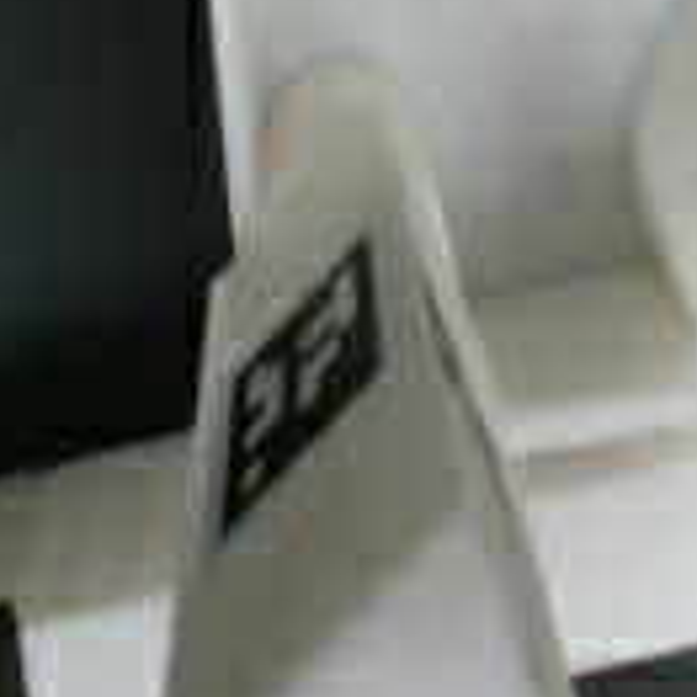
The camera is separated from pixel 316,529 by 0.08 m.
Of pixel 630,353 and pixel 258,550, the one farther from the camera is pixel 630,353.
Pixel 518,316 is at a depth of 0.15 m.
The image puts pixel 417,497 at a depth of 0.07 m.
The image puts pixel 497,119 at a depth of 0.15 m.
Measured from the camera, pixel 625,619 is 0.14 m away.
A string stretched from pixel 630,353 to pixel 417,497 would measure 0.08 m.
